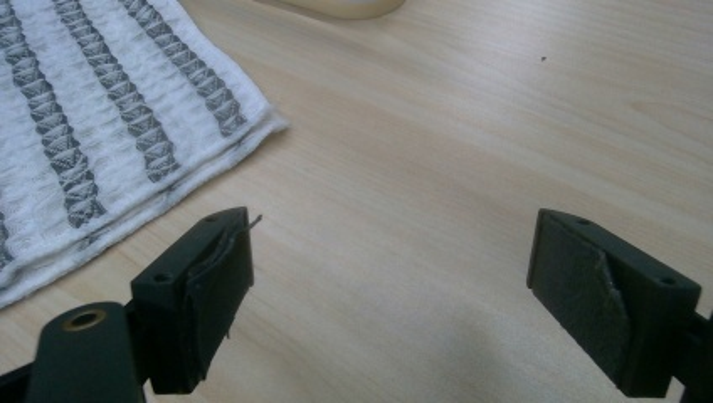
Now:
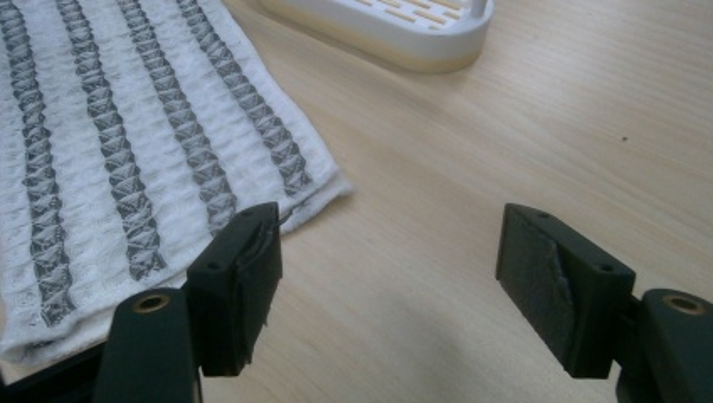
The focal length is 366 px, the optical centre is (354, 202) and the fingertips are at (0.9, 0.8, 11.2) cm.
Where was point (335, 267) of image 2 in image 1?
[274, 196]
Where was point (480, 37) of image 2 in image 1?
out of view
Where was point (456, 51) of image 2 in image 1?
out of view
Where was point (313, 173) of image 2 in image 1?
[248, 114]
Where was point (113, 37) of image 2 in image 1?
[36, 11]
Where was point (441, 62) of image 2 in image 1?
[370, 6]
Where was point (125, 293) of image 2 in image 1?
[65, 240]
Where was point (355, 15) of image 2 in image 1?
out of view
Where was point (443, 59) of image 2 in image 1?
[372, 3]
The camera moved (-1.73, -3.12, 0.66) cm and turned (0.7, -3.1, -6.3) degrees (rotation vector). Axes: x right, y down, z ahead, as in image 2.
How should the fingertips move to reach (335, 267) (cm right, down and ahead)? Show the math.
Same point in image 1: (274, 196)
Lens distortion: small
Without the rotation = (274, 196) rotated by (-0.7, 3.1, 6.3) degrees = (295, 193)
Parallax in y = 193 - 267 = -74 px
Pixels from centre = 193 - 202 = -9 px
Depth = (focal length * move down - pixels from centre * move ahead) / parallax = (366 * (-3.12) - (-9) * 0.66) / (-74) = (-1141.92 - (-5.94)) / (-74) = -1135.98 / (-74) = 15.4 cm
Right of the camera = (x - centre x) * depth / focal length = (335 - 354) * 15.4 / 366 = -0.8 cm
Down from the camera = (y - centre y) * depth / focal length = (267 - 202) * 15.4 / 366 = 2.7 cm
From the fingertips = (right, down, depth) - fingertips = (-0.8, 2.7, 15.4) - (0.9, 0.8, 11.2) = (-1.7, 1.9, 4.2) cm
Would the fingertips close on that exact spot? no
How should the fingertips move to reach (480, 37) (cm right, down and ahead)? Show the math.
Same point in image 1: out of view, so can't triangulate
Estimated depth ≈ 20.2 cm
Right of the camera = (x - centre x) * depth / focal length = (480 - 354) * 20.2 / 366 = 7.0 cm
Down from the camera = (y - centre y) * depth / focal length = (37 - 202) * 20.2 / 366 = -9.1 cm
From the fingertips = (right, down, depth) - fingertips = (7.0, -9.1, 20.2) - (0.9, 0.8, 11.2) = (6.1, -9.9, 9.0) cm
Would the fingertips close on that exact spot? no
